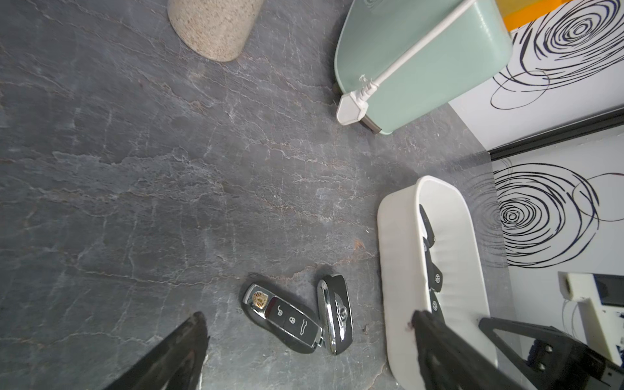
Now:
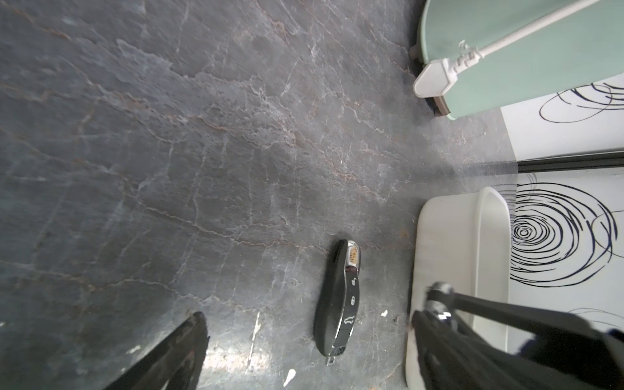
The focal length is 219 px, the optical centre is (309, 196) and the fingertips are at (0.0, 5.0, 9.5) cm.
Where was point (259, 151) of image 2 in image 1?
[188, 205]
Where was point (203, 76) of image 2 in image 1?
[129, 160]
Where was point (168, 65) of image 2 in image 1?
[97, 159]
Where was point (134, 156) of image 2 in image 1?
[72, 234]
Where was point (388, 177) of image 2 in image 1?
[329, 198]
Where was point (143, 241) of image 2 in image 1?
[85, 300]
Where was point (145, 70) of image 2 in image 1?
[77, 167]
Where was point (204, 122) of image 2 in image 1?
[133, 194]
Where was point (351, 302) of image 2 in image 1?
[290, 322]
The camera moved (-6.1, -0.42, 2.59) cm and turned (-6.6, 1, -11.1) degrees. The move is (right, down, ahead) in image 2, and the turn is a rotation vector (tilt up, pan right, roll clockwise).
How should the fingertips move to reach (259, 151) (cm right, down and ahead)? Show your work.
In image 1: (188, 205)
Lens distortion: small
Corrected for the turn = (188, 205) rotated by (6.6, -1, 11.1) degrees = (185, 156)
Disparity in x = 185 - 259 = -74 px
Pixels from centre = 185 - 309 = -124 px
Depth = (focal length · move right - pixels from centre · move ahead) / disparity = (219 · (-6.1) - (-124) · 2.59) / (-74) = (-1335.9 - (-321.16)) / (-74) = -1014.74 / (-74) = 13.7 cm
Right of the camera = (x - centre x) · depth / focal length = (259 - 309) · 13.7 / 219 = -3.1 cm
Down from the camera = (y - centre y) · depth / focal length = (151 - 196) · 13.7 / 219 = -2.8 cm
Offset = (right, down, depth) - fingertips = (-3.1, -2.8, 13.7) - (0.0, 5.0, 9.5) = (-3.1, -7.8, 4.2) cm
Between the fingers? no
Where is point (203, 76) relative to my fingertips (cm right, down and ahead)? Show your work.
In image 1: (129, 160)
Lens distortion: small
Corrected for the turn = (129, 160) rotated by (6.6, -1, 11.1) degrees = (129, 96)
Disparity in x = 129 - 203 = -74 px
Pixels from centre = 129 - 309 = -180 px
Depth = (focal length · move right - pixels from centre · move ahead) / disparity = (219 · (-6.1) - (-180) · 2.59) / (-74) = (-1335.9 - (-466.2)) / (-74) = -869.7 / (-74) = 11.8 cm
Right of the camera ≈ -5.7 cm
Down from the camera ≈ -6.1 cm
Offset = (right, down, depth) - fingertips = (-5.7, -6.1, 11.8) - (0.0, 5.0, 9.5) = (-5.7, -11.1, 2.3) cm
Between the fingers? no
